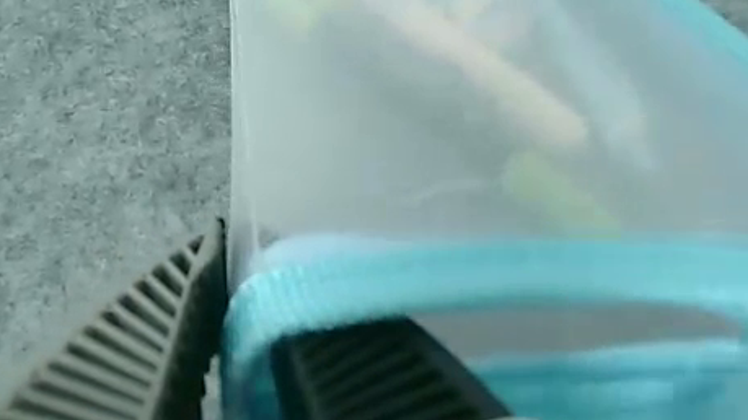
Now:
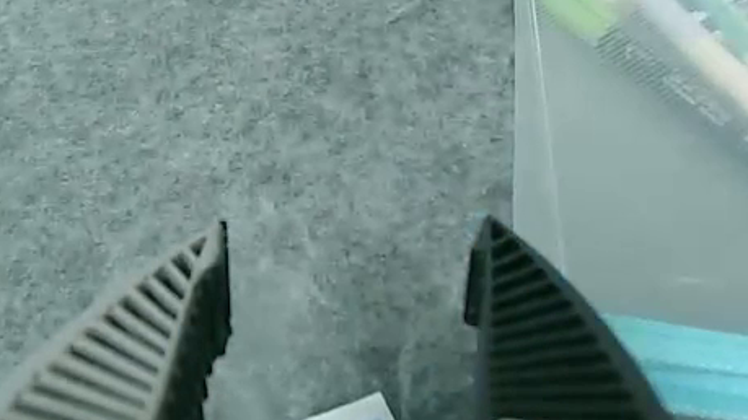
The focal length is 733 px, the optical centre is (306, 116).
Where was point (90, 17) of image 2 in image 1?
out of view
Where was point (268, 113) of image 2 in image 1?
[166, 106]
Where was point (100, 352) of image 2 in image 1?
on the gripper
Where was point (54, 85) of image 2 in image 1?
out of view
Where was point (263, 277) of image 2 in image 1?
hidden
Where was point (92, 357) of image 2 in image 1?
on the gripper
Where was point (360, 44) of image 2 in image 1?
hidden
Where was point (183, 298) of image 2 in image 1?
on the gripper
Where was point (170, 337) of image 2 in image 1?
on the gripper
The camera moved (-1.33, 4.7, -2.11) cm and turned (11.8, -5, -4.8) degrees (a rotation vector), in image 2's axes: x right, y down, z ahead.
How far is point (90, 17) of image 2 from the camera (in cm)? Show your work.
Match in image 1: out of view, so can't triangulate
Depth ≈ 31.7 cm
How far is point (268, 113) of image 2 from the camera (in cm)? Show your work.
Match in image 1: (166, 106)
Lens distortion: small
Corrected for the turn = (166, 106) rotated by (-11.8, 5, 4.8) degrees = (225, 249)
Shift in y = 249 - 113 = 136 px
Pixels from centre = 249 - 116 = 133 px
Depth = (focal length × move down - pixels from centre × move ahead) / shift = (733 × 4.7 - 133 × (-2.11)) / 136 = (3445.1 - (-280.63)) / 136 = 3725.73 / 136 = 27.4 cm
